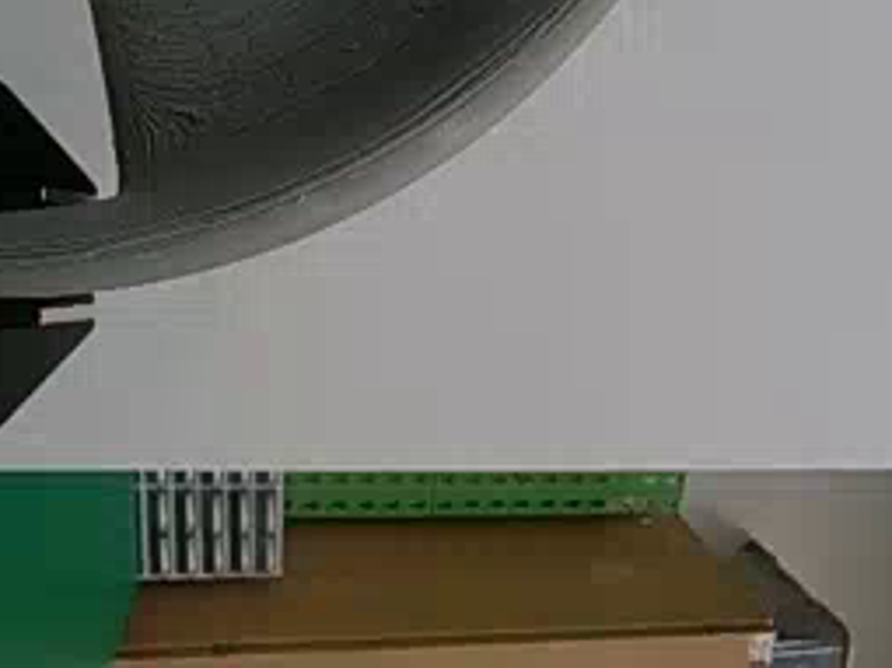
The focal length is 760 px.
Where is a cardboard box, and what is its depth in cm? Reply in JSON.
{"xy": [547, 592], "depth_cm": 124.2}
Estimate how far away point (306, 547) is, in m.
1.309
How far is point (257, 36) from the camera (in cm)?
13.8
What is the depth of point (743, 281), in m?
0.392
